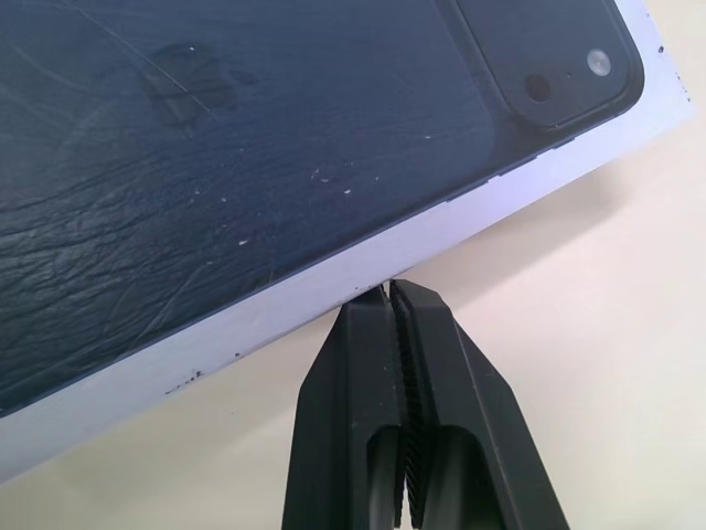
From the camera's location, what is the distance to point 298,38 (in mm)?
88

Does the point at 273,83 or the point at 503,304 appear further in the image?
the point at 503,304

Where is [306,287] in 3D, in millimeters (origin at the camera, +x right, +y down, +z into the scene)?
(-8, 4, 83)

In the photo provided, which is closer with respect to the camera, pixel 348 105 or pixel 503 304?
pixel 348 105

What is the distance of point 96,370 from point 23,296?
1.8 cm

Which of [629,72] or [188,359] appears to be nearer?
[188,359]

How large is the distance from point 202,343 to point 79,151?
0.04 meters

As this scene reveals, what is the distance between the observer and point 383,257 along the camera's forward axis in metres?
0.09

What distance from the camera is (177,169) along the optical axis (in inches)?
3.19

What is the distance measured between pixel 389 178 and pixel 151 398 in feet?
0.20

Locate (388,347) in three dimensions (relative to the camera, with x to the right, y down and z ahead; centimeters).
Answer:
(0.7, 1.4, 7.3)

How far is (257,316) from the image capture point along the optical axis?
80 mm

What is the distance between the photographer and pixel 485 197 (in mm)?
94

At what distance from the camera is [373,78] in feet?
0.30

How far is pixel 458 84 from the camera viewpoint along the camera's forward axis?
0.10 meters

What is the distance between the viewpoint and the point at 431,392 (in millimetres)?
64

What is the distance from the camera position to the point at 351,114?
0.09 metres

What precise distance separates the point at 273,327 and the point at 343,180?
3.3cm

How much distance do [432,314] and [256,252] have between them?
1.38 inches

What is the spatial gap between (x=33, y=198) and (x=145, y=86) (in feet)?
0.09

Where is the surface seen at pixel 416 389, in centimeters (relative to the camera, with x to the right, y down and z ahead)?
(1.1, 1.9, 6.7)
